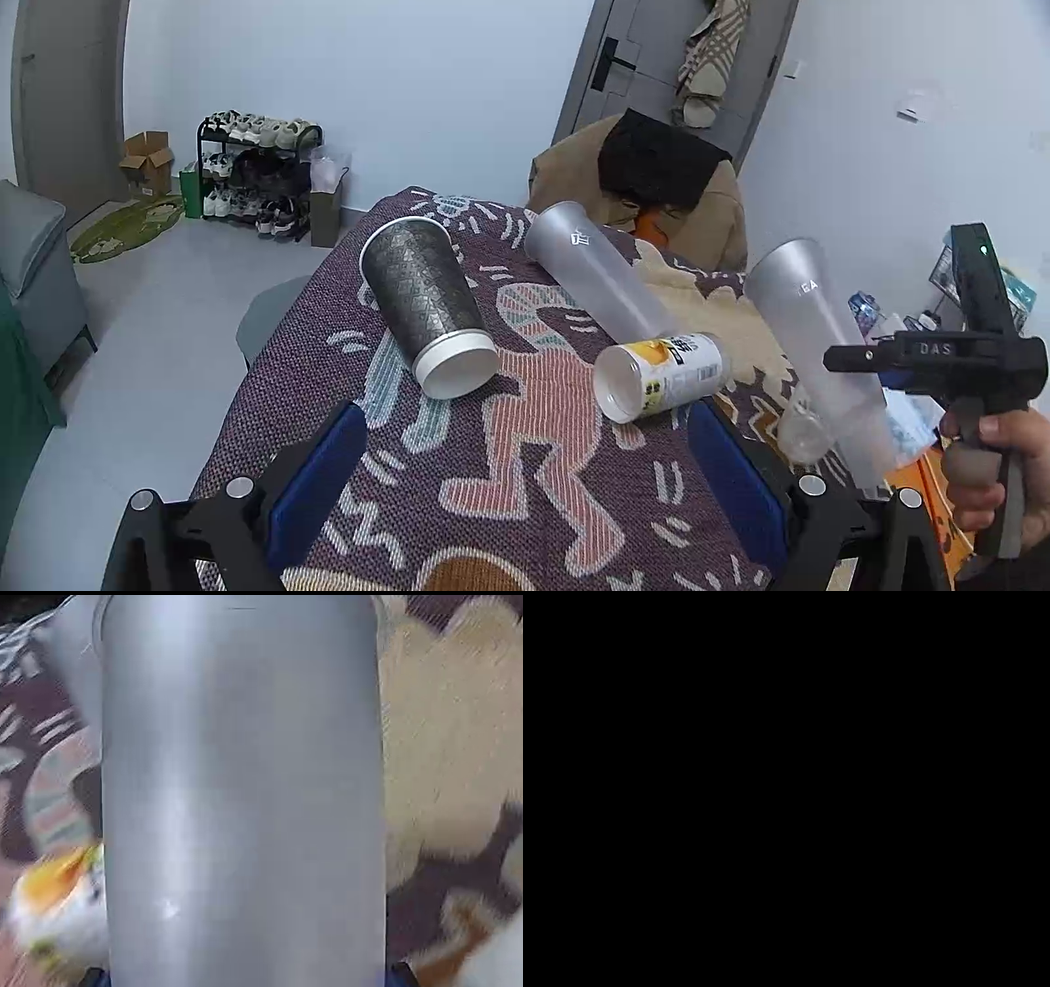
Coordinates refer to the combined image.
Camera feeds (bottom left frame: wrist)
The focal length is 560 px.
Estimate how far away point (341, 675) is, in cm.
11.6
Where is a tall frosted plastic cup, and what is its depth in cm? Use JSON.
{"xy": [241, 862], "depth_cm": 10.1}
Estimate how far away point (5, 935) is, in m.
0.321
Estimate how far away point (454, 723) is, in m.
0.298
